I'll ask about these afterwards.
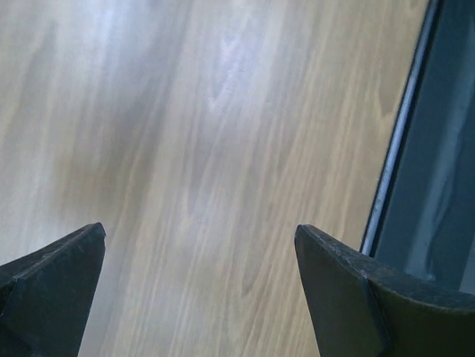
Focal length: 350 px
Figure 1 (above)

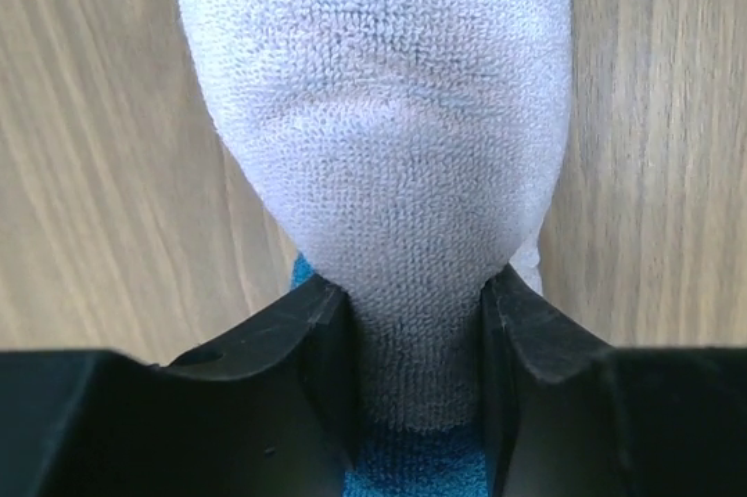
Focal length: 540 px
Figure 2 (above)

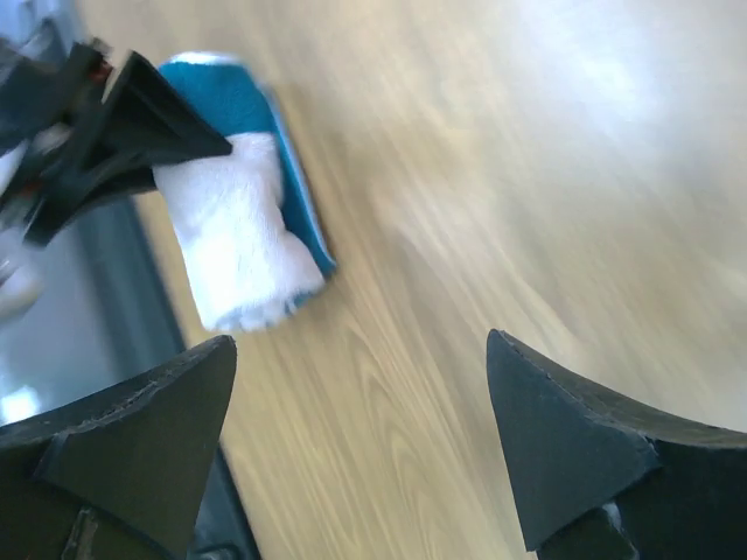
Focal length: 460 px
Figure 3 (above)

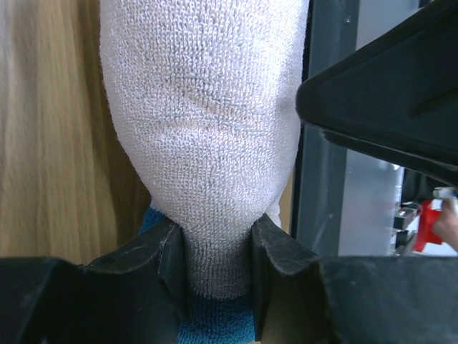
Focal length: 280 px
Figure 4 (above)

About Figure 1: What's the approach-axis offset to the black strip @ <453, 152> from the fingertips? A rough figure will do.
About 0.18 meters
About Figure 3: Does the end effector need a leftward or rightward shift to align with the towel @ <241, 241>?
Left
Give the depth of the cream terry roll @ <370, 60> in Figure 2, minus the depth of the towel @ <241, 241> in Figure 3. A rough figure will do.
-0.18 meters
